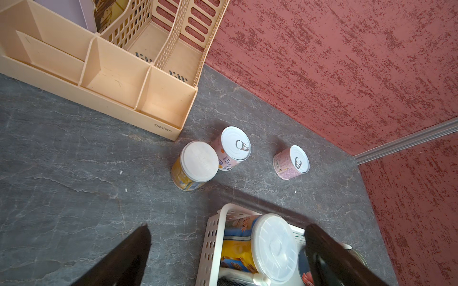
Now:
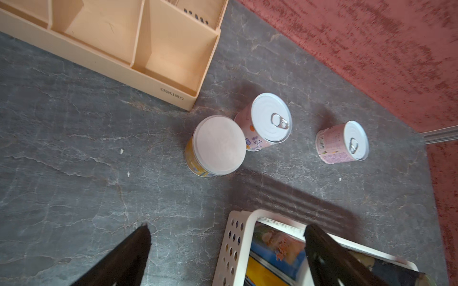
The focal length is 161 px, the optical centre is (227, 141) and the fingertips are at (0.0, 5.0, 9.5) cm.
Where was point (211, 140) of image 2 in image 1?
[193, 157]
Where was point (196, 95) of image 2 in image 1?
[181, 128]
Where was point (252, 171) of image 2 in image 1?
[225, 186]
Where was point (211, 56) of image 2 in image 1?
[192, 103]
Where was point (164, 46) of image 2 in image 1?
[156, 96]
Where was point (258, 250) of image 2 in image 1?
[231, 233]
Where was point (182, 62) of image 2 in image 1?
[169, 107]
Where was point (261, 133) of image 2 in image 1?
[229, 153]
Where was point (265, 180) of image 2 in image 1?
[236, 193]
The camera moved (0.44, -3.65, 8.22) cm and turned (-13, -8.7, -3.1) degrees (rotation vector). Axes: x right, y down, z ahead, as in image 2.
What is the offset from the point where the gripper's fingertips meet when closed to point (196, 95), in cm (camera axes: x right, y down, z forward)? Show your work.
Match in image 1: (181, 128)
Lens distortion: small
With the camera's turn undone = (181, 128) rotated by (13, 8.7, 3.1) degrees = (207, 89)
Shift in x = 207 − 196 = 11 px
Pixels from centre = 207 − 227 = -20 px
Depth = (focal length × move right − pixels from centre × move ahead) ÷ shift = (161 × 0.44 − (-20) × 8.22) ÷ 11 = (70.84 − (-164.4)) ÷ 11 = 235.24 ÷ 11 = 21.4 cm
Right of the camera ≈ -4.1 cm
Down from the camera ≈ -5.8 cm
Offset = (right, down, depth) − fingertips = (-4.1, -5.8, 21.4) − (0.0, 5.0, 9.5) = (-4.1, -10.8, 11.9) cm
Between the fingers? no
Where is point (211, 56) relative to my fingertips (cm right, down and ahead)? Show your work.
Match in image 1: (192, 103)
Lens distortion: small
With the camera's turn undone = (192, 103) rotated by (13, 8.7, 3.1) degrees = (218, 61)
Shift in x = 218 − 211 = 7 px, too small to triangulate
Depth by eye ≈ 19.7 cm
Right of the camera ≈ -1.9 cm
Down from the camera ≈ -9.8 cm
Offset = (right, down, depth) − fingertips = (-1.9, -9.8, 19.7) − (0.0, 5.0, 9.5) = (-1.9, -14.8, 10.2) cm
Between the fingers? no
